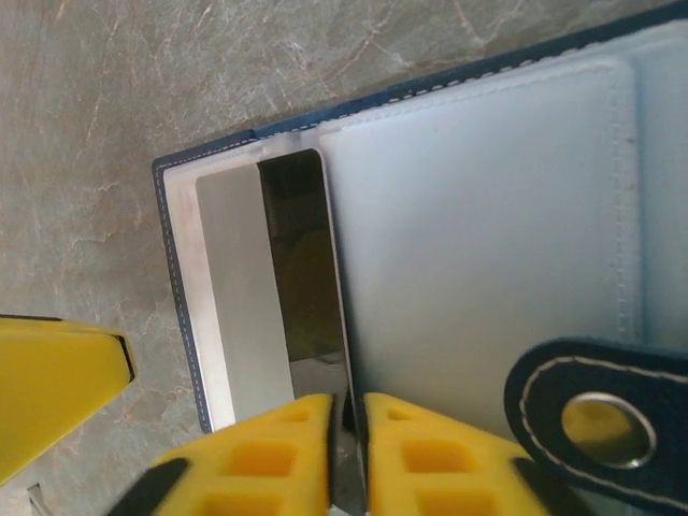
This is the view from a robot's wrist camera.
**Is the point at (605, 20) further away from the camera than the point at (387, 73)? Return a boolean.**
false

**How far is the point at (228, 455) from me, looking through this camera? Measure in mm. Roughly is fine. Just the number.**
67

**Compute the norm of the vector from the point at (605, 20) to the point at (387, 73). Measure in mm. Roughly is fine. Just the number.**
39

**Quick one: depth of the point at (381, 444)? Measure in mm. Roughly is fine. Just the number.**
68

